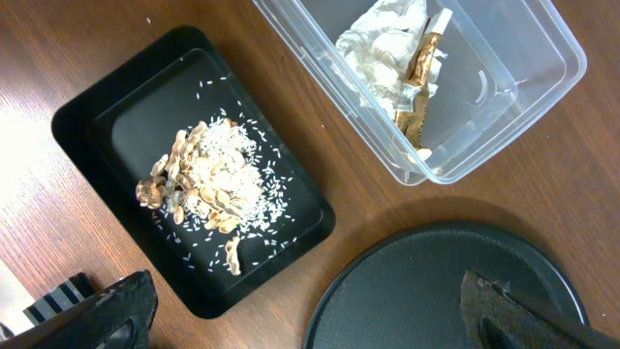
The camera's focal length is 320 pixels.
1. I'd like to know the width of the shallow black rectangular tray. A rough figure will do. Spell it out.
Nineteen centimetres.
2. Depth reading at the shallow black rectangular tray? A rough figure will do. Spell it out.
Thirty-six centimetres.
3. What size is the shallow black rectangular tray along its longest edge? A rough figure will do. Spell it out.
Twenty-eight centimetres.
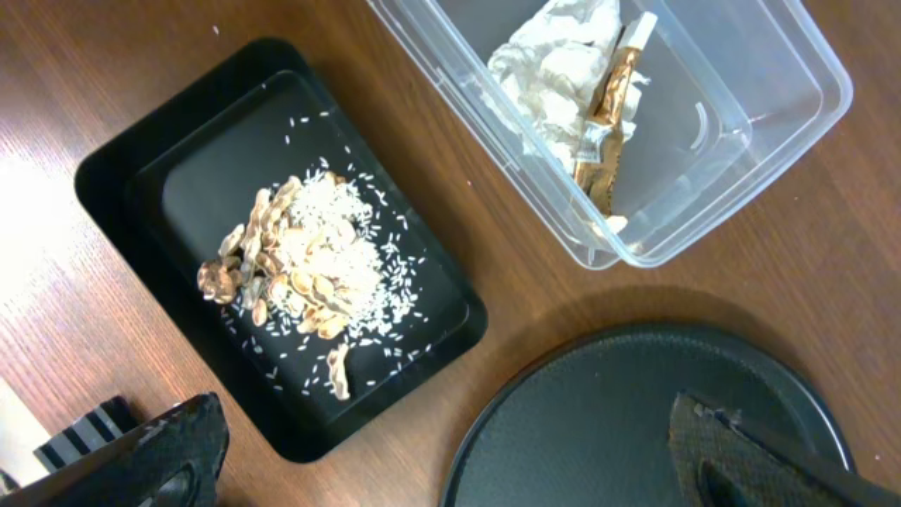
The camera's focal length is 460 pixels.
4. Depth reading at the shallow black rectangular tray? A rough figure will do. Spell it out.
Thirty-six centimetres.
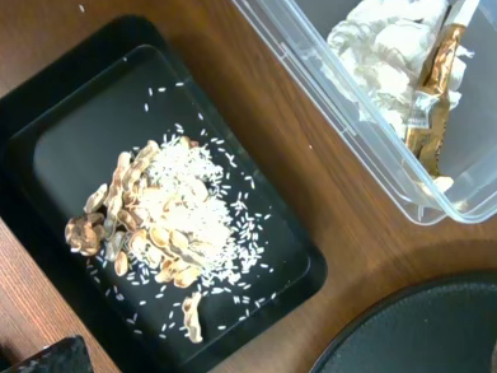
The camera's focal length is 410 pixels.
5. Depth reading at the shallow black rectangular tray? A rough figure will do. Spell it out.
Thirty-six centimetres.
